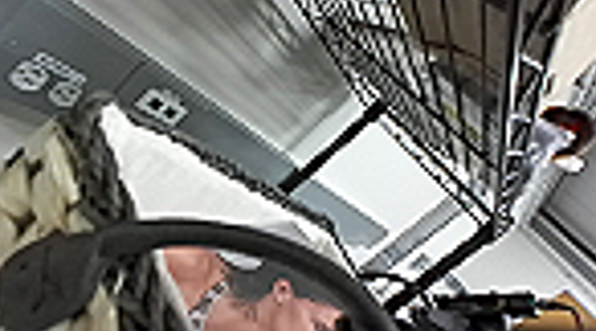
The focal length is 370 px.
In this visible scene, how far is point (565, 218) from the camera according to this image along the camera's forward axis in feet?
14.555

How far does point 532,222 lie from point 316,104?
4.906m

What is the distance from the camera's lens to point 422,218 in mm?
1905

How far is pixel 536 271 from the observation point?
4409 millimetres

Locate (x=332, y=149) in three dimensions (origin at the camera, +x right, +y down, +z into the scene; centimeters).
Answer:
(7.7, -3.6, 80.8)

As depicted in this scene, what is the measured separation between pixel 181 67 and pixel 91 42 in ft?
0.481

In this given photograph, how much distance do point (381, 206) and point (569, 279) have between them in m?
4.233

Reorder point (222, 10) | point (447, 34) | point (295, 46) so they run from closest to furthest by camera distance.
point (447, 34) → point (222, 10) → point (295, 46)

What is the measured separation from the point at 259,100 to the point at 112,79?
277 millimetres

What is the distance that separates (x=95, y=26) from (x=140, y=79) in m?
0.080

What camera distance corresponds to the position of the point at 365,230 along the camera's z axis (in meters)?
1.400

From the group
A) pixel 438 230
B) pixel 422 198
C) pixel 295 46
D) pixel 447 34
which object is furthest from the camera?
pixel 438 230

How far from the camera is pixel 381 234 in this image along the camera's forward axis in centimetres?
155.8

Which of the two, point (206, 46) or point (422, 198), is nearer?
point (206, 46)

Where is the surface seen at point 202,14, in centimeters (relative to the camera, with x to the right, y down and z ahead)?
(-13.1, -20.7, 50.6)

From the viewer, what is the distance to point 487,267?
4572mm

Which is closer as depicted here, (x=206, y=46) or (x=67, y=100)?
(x=67, y=100)

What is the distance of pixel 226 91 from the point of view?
0.624 metres

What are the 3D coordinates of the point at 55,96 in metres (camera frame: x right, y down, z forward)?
(-0.283, -0.081, 0.426)

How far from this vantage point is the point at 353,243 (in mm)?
1428

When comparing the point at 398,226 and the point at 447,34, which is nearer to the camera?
the point at 447,34

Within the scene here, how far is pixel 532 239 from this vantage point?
4.580 metres

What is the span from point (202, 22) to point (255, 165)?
30.3 centimetres
